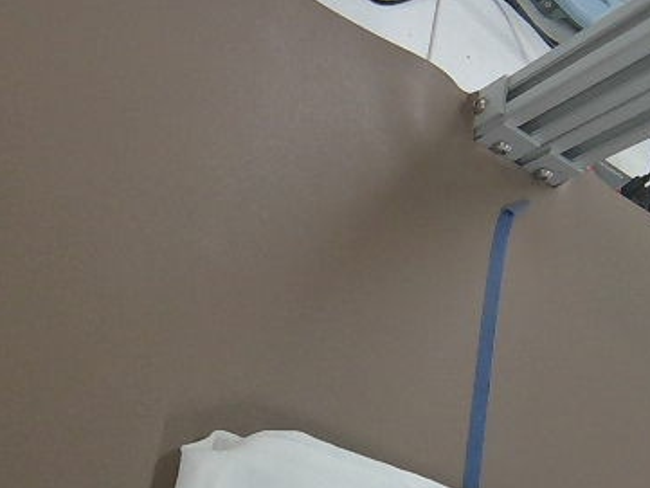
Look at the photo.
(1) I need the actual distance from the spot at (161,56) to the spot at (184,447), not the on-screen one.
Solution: 17.2 cm.
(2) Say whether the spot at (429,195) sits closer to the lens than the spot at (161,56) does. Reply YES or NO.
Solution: NO.
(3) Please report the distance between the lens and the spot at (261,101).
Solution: 39.7 cm.
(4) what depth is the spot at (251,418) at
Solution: 34.2 cm.
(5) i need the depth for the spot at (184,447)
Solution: 31.8 cm.
